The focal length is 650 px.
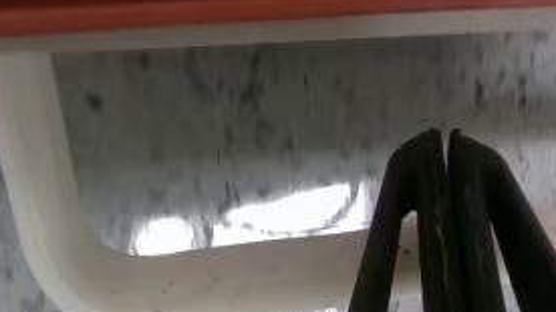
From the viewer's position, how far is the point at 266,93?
0.141 meters

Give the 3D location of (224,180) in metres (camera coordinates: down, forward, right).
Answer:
(0.005, 0.146, -0.011)

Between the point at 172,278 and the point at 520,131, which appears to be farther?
the point at 520,131

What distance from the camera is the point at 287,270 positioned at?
0.117 meters

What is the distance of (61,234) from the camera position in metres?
0.120

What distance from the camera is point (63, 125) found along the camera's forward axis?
129 millimetres

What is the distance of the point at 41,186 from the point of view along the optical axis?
12.2cm

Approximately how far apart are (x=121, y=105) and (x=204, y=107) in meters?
0.016

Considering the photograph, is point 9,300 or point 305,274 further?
point 9,300

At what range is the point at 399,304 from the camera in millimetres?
160

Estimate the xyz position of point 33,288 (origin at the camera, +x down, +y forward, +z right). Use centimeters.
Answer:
(2.9, 14.9, -5.1)

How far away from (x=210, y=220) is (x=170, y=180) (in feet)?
0.041

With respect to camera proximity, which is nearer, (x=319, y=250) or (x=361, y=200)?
(x=319, y=250)

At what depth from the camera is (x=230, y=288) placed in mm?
116

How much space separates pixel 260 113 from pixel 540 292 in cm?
7.5

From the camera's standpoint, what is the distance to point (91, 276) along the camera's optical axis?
119mm

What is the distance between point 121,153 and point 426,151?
65 millimetres

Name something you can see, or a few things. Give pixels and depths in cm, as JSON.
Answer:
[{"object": "white loop handle", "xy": [309, 274], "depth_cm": 11.6}]
